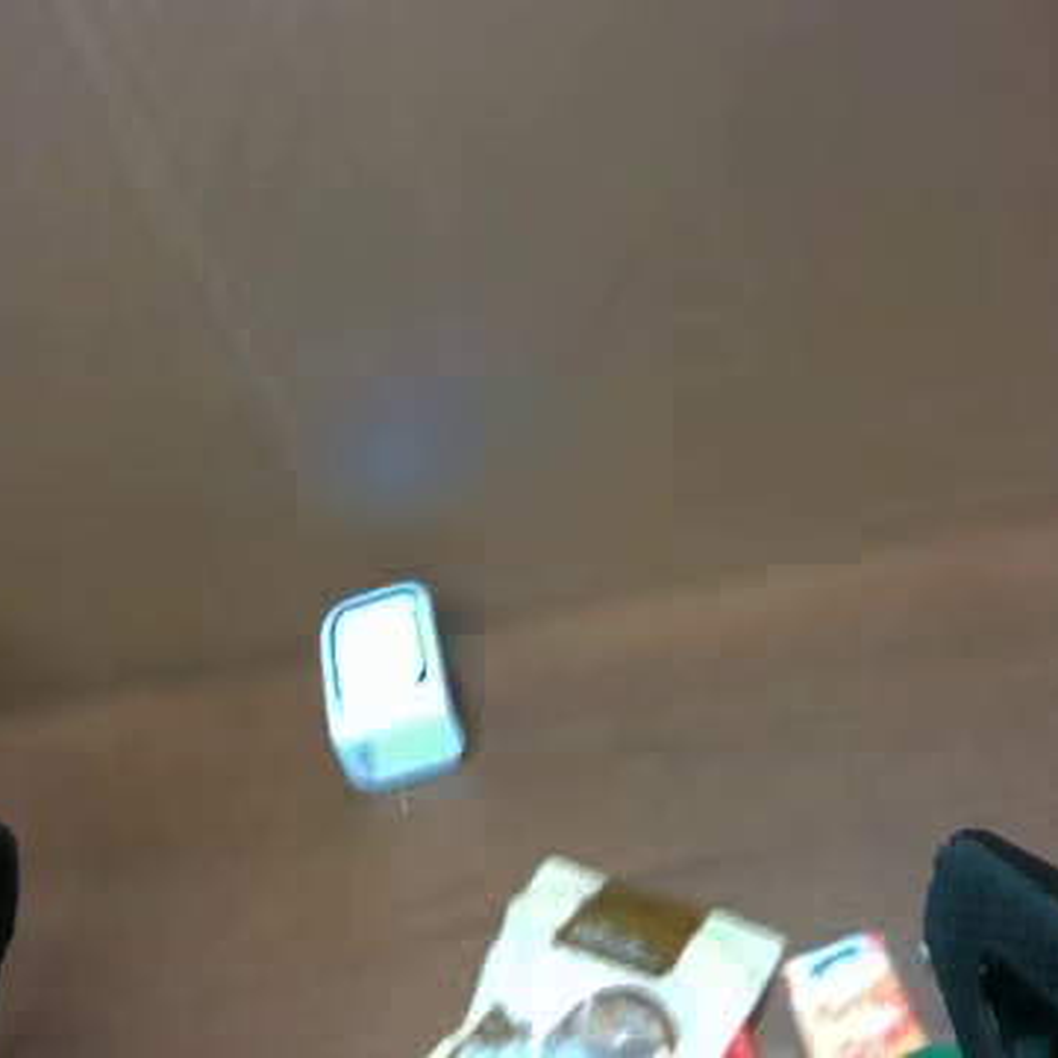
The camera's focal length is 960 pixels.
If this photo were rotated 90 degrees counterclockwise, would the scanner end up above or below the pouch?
below

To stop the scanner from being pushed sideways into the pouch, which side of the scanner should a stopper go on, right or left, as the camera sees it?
right

